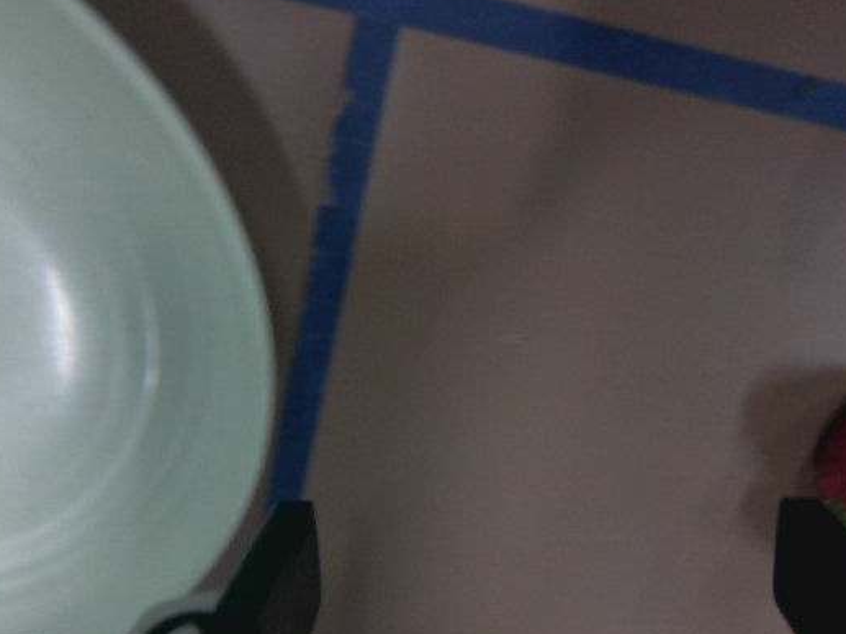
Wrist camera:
Quick one: is the plate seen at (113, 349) leftward of the tool tip?
Yes

In the gripper's own coordinates, how far up or down is the plate from its approach axis? Answer in centimetres. Number only. Positive means down.
-3.2

Would moving the gripper 1cm in its pointing direction leave it still before the plate?
Yes

